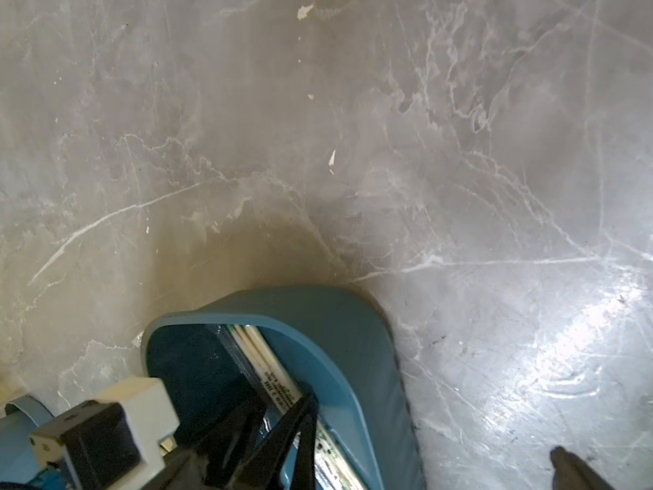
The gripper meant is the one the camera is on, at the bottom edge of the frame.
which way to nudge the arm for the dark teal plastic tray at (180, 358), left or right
Left.

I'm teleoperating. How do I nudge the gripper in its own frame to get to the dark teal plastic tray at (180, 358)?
123 mm to the left, then 71 mm down, then 125 mm forward.

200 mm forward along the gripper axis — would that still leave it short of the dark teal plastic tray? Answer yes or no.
No.

